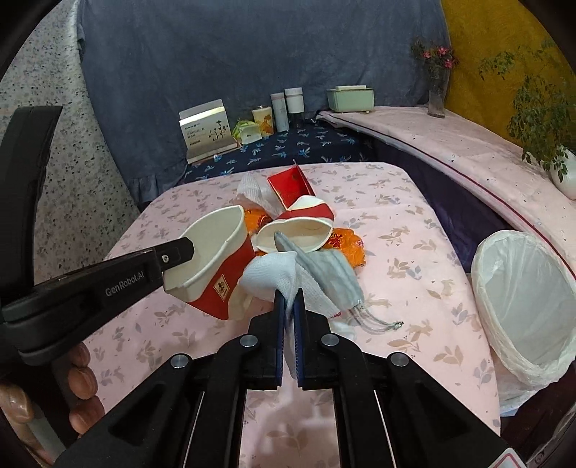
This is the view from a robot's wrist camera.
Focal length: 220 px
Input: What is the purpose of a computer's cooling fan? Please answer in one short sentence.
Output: It moves air through the computer to carry heat away from its components.
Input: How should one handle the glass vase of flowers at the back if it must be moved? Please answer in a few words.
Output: Keep it upright and grip it gently.
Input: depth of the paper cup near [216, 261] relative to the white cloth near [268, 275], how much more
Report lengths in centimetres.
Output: 2.6 cm
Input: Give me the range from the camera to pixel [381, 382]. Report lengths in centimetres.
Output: 6.2 cm
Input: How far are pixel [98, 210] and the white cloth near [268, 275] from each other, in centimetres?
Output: 82.1 cm
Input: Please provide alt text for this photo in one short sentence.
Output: A dark gripper reaches toward a pile of red, white and orange items on a floral-patterned surface.
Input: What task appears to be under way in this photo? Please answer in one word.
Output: Tidying
